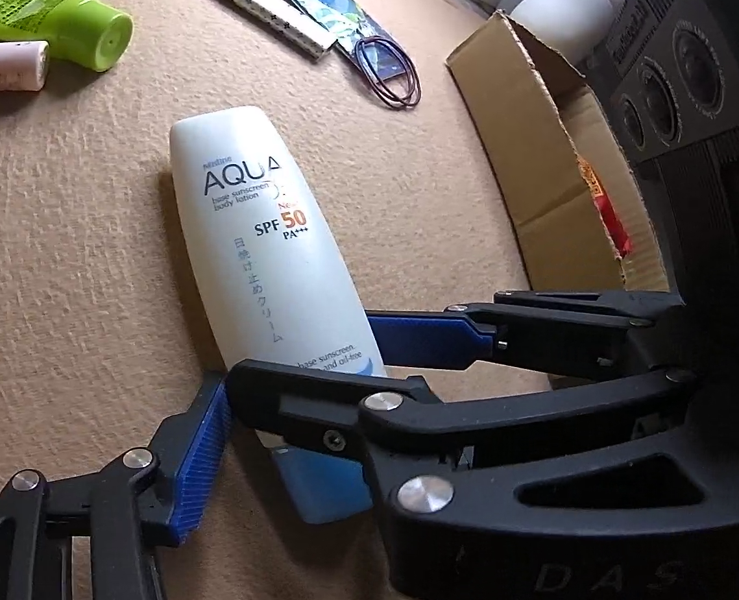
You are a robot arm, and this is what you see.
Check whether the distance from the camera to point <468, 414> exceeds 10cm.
No

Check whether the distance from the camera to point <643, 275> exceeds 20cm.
Yes

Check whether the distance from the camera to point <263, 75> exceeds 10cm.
Yes

